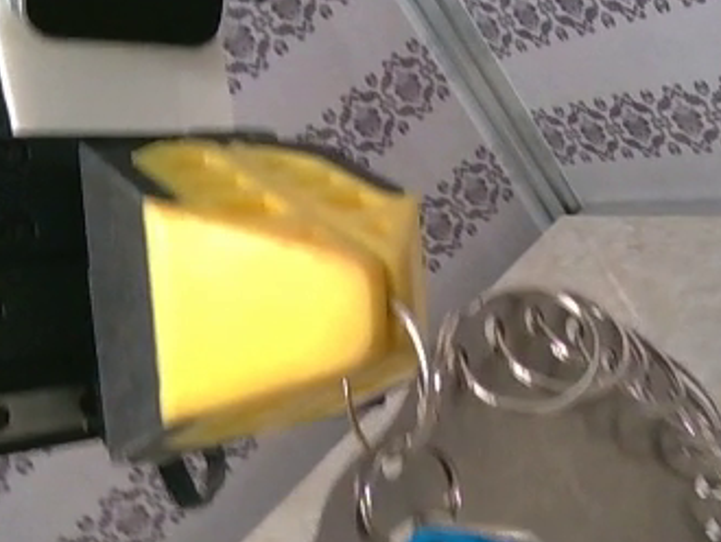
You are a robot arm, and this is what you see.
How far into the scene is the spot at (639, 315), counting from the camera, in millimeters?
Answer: About 686 mm
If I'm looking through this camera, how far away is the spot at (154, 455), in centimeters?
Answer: About 15.2 cm
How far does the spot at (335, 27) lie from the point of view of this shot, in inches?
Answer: About 33.3 in
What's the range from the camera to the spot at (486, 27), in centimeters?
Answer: About 86.4 cm
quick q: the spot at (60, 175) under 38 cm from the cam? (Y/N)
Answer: Y
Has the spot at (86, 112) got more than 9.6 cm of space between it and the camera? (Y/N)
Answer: Y
